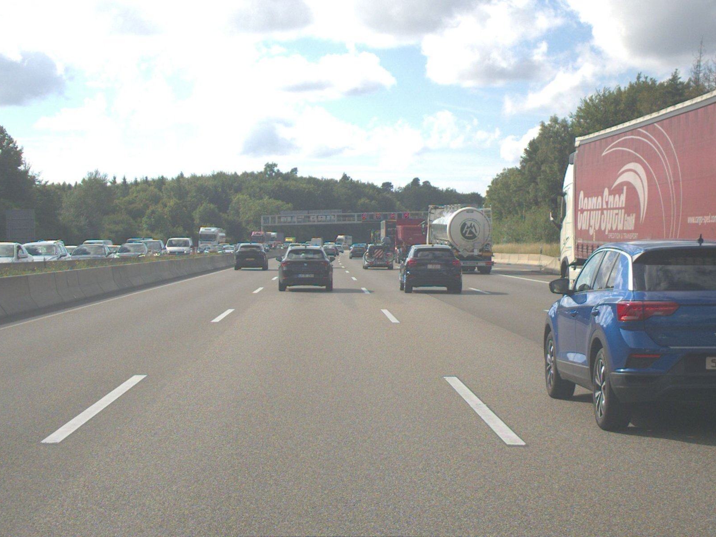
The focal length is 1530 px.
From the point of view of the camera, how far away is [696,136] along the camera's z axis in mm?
26789

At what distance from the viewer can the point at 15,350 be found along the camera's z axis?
840 inches

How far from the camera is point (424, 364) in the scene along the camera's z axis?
1930 centimetres

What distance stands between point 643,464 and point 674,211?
60.4 ft

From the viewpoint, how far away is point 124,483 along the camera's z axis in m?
9.76

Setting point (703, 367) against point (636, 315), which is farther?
point (636, 315)

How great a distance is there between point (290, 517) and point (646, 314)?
12.0 ft

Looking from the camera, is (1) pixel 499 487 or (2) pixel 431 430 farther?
(2) pixel 431 430

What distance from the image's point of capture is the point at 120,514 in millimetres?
8645

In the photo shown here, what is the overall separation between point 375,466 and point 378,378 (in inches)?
266

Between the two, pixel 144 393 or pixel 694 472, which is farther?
pixel 144 393

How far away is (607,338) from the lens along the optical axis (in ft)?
40.8

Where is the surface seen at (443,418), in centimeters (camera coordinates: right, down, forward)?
(74, 129, 1330)

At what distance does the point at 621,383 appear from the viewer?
1079 centimetres

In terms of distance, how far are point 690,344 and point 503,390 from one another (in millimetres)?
5387

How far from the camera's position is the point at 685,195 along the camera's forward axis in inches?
1088

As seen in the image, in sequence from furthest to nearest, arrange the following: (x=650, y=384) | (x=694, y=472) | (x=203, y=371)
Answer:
(x=203, y=371), (x=650, y=384), (x=694, y=472)

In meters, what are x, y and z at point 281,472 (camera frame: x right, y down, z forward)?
(-0.50, 1.34, 10.15)

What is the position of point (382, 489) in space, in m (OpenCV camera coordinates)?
(0.15, 1.37, 9.59)

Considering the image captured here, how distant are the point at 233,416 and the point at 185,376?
390 cm

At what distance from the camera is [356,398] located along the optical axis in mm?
15148

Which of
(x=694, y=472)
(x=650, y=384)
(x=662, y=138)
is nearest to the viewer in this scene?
(x=694, y=472)

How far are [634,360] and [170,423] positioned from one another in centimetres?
418
